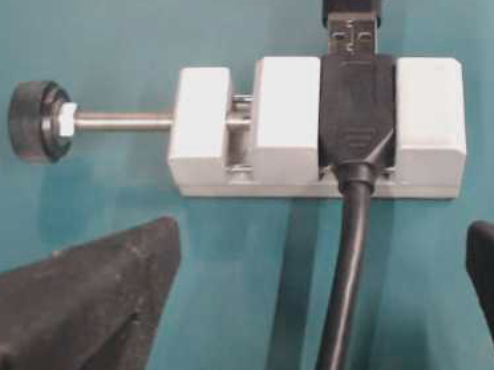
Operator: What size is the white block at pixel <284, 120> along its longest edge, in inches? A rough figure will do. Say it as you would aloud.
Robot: one inch
